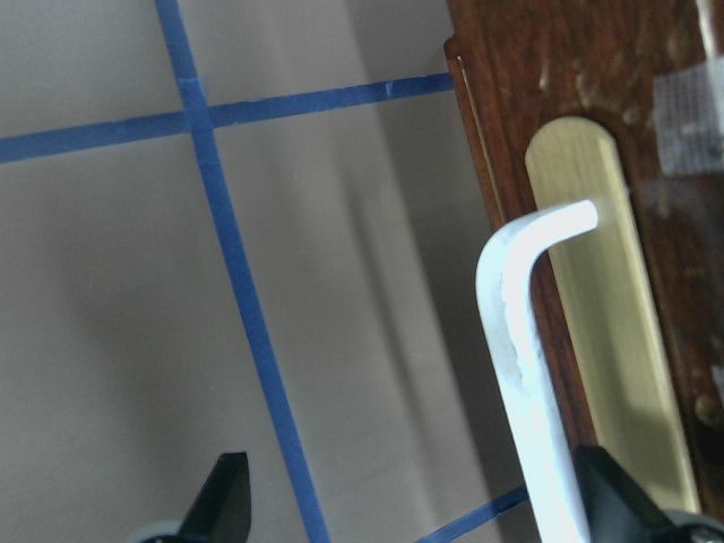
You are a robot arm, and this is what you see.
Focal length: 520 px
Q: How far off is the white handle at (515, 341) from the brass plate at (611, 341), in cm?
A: 4.3cm
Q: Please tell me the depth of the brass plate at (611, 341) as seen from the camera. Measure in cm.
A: 15.8cm
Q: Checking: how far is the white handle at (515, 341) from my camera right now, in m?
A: 0.134m
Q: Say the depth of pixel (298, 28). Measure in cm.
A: 26.1cm
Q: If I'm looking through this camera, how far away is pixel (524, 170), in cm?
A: 17.8cm
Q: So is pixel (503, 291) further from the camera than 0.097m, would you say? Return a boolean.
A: true
